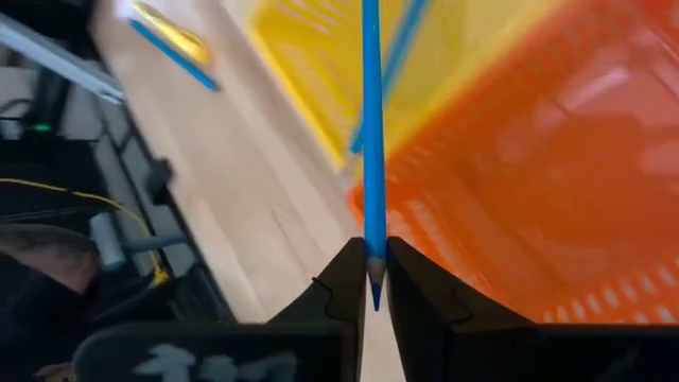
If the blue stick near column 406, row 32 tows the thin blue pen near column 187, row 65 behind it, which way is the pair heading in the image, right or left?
right
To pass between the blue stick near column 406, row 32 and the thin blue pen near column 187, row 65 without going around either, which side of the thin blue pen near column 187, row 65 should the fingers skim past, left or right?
right
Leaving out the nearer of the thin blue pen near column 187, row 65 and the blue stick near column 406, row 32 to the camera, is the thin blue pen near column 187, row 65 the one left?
yes
